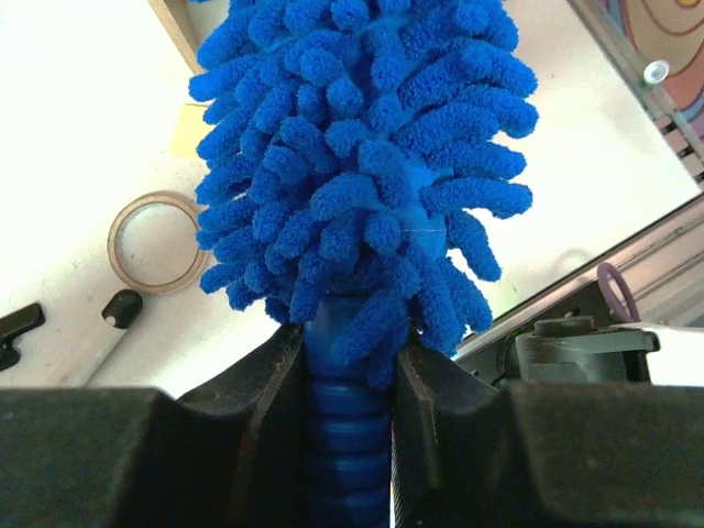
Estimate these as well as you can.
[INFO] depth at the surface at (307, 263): 104 mm
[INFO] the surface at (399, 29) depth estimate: 104 mm
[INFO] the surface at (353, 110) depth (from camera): 101 mm
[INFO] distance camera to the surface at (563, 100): 430 mm
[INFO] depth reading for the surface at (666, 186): 420 mm
